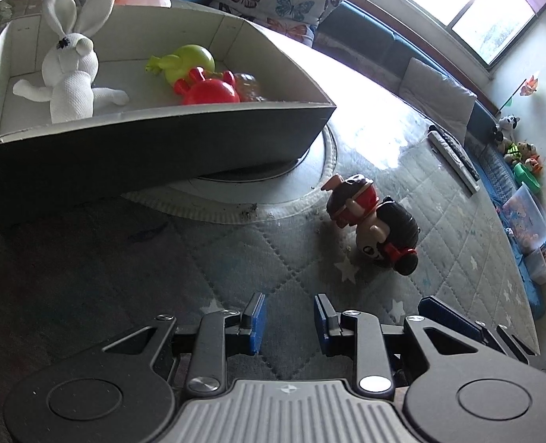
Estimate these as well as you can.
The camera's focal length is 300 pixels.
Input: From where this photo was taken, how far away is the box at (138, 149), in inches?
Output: 6.0 in
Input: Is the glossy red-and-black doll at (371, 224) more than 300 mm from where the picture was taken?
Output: no
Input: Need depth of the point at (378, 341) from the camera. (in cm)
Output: 7.9 cm
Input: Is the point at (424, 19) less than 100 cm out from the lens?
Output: no
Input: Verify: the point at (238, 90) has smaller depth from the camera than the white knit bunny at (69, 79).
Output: no
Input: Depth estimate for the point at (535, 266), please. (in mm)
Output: 1179 mm
